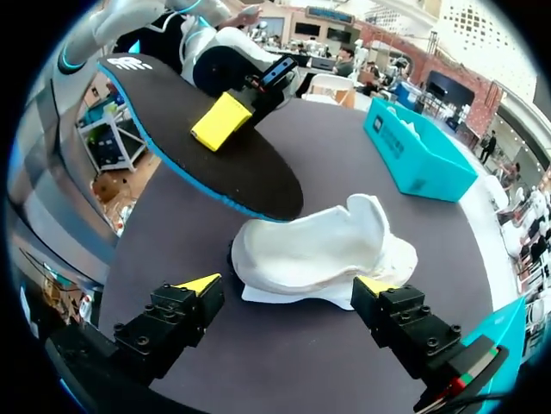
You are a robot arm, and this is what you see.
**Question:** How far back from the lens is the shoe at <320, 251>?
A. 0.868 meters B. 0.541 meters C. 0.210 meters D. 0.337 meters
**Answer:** C.

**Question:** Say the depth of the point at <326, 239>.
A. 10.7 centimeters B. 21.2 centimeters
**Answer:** B.

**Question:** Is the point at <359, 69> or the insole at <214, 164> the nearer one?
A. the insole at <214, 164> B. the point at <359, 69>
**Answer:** A.

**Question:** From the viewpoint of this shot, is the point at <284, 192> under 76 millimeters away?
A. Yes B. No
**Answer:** B.

